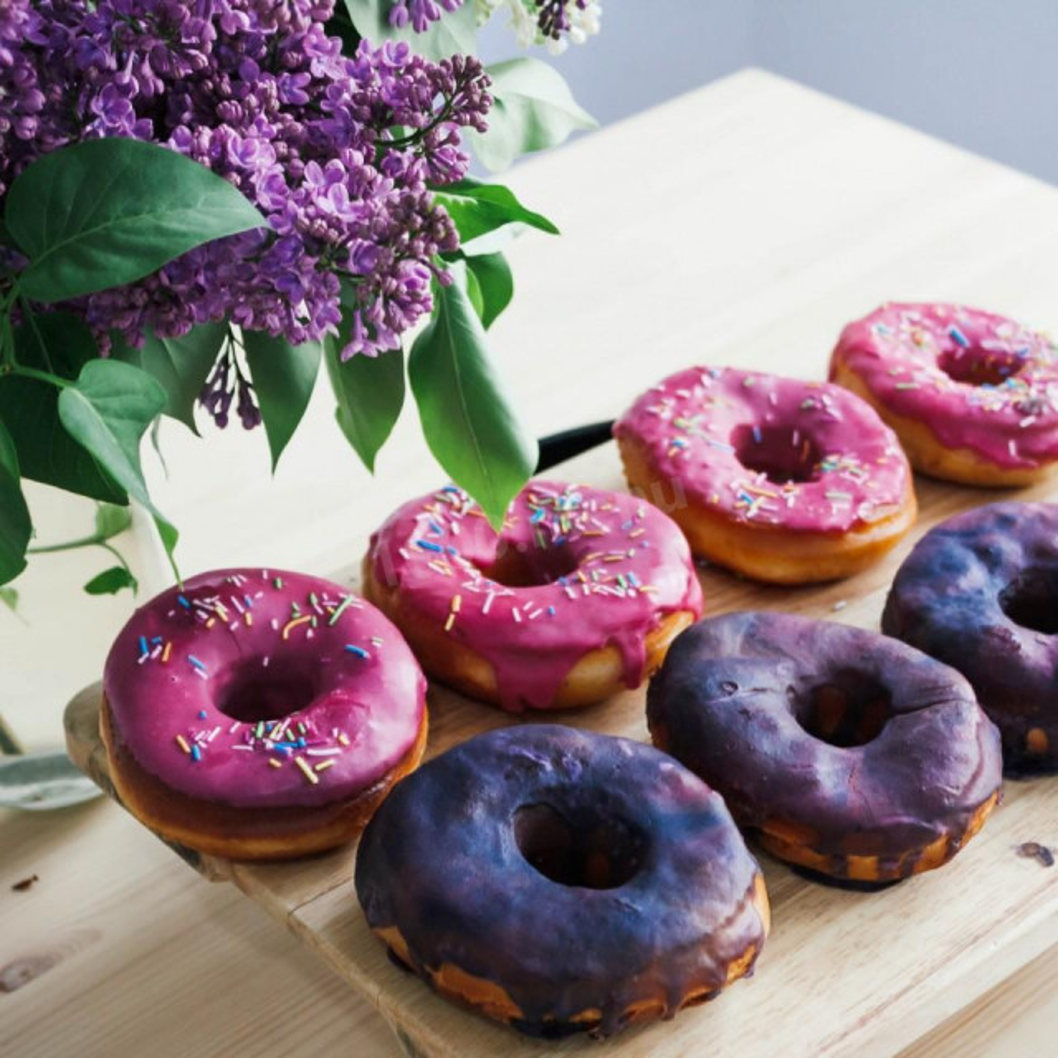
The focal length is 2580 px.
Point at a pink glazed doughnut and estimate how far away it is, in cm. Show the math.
Pixel: (536, 590)
Edges: (364, 581), (698, 600)
Size in pixels = sqrt((698 - 364)^2 + (600 - 581)^2) = 335 px
Real size: about 9.0 cm
Depth = focal length * real size / size in pixels = 2580 * 9.0 / 335 = 69.3 cm
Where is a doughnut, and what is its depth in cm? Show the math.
Pixel: (561, 880)
Edges: (359, 847), (766, 916)
Size in pixels = sqrt((766 - 359)^2 + (916 - 847)^2) = 413 px
Real size: about 9.6 cm
Depth = focal length * real size / size in pixels = 2580 * 9.6 / 413 = 60.0 cm
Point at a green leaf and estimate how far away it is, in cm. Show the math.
Pixel: (468, 405)
Edges: (435, 286), (501, 521)
Size in pixels = sqrt((501 - 435)^2 + (521 - 286)^2) = 244 px
Real size: about 5.9 cm
Depth = focal length * real size / size in pixels = 2580 * 5.9 / 244 = 62.4 cm
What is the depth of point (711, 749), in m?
0.640
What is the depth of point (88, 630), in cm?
69.2
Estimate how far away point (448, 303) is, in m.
0.621
